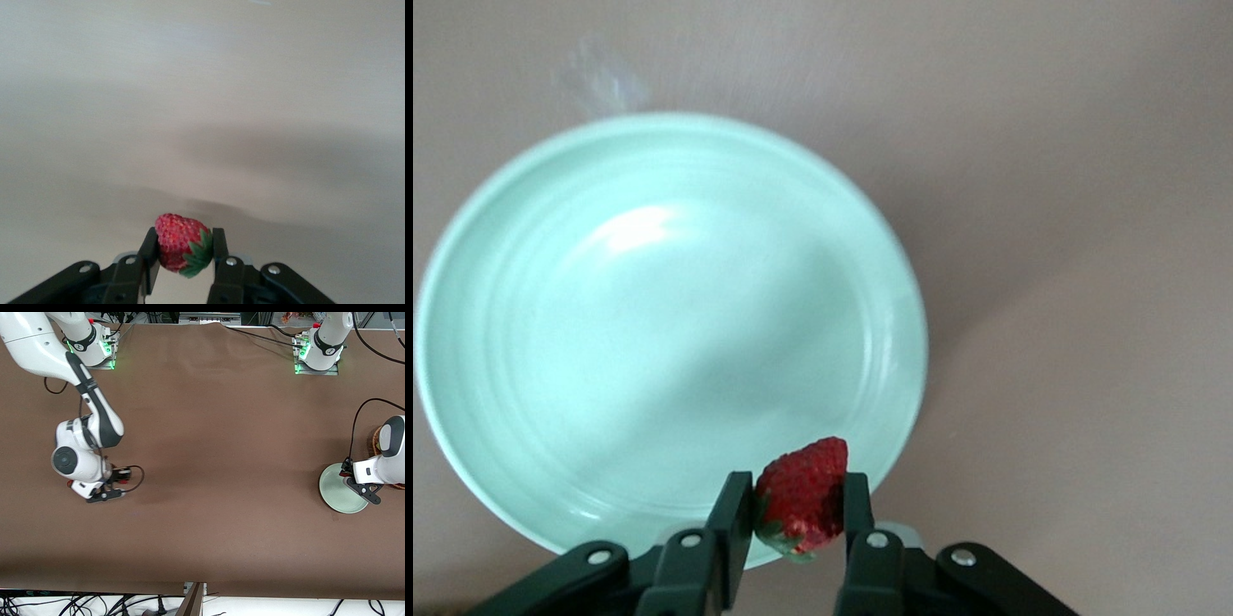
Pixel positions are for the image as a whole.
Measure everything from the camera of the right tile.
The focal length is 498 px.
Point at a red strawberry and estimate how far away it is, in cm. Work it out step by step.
Pixel: (803, 494)
Edges: (795, 555), (803, 447)
Size in pixels = √((803 − 795)² + (555 − 447)²) = 108 px
Real size ≈ 3.3 cm
Depth = focal length × real size ÷ size in pixels = 498 × 3.3 ÷ 108 = 15.2 cm
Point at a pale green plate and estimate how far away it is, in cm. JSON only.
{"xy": [669, 320], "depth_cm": 21.4}
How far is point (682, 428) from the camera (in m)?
0.228
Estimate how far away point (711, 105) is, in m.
0.199
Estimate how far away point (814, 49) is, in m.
0.199
